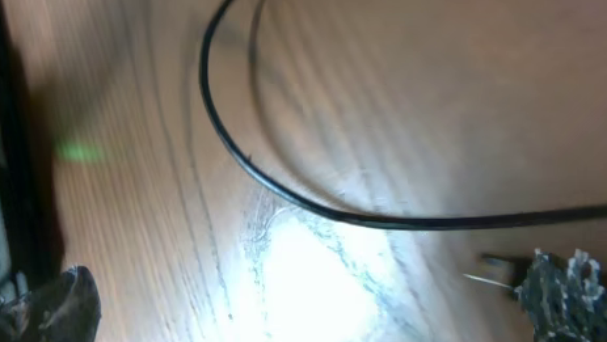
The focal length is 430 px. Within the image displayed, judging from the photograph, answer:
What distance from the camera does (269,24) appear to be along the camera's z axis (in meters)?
0.221

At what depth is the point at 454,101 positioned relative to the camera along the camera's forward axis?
6.72 inches

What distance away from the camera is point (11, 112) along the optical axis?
323 mm

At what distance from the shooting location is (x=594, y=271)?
0.467 feet

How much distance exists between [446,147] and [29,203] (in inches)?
11.16

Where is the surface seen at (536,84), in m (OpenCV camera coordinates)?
(0.087, -0.032, 0.157)

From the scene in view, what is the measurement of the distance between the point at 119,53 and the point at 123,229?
4.62 inches

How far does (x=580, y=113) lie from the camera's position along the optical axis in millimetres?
149

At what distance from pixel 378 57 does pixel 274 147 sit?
6.5 cm

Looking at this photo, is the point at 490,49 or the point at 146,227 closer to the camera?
the point at 490,49

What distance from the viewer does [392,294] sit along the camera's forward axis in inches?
6.86

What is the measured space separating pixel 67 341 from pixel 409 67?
6.10 inches

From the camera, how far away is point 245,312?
0.207 m

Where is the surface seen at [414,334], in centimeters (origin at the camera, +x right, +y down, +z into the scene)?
(4.3, 6.3, 16.8)

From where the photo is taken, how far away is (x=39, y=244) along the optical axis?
289mm

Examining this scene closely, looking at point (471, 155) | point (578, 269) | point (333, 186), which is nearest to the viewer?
point (578, 269)

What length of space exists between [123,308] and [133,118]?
0.373 ft

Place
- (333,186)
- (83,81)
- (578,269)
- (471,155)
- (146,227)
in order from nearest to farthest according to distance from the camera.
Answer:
(578,269), (471,155), (333,186), (146,227), (83,81)

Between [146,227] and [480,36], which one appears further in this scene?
[146,227]

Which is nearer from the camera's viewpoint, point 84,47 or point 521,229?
point 521,229

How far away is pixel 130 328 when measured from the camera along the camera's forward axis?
0.244 m

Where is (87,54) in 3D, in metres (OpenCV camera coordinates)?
(-0.155, -0.083, 0.297)
